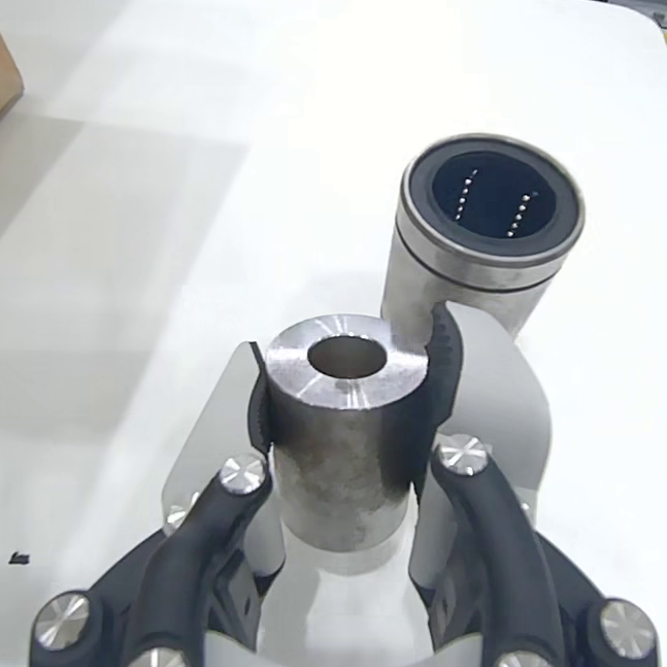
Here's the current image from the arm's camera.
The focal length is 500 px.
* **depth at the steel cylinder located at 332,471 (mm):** 110
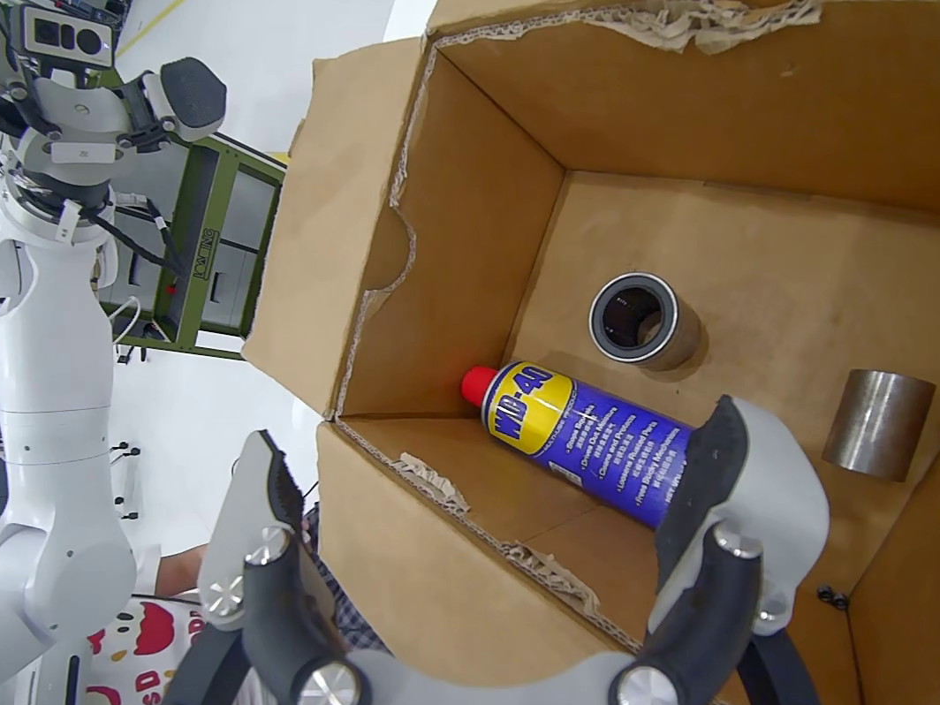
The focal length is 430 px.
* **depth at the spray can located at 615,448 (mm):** 248
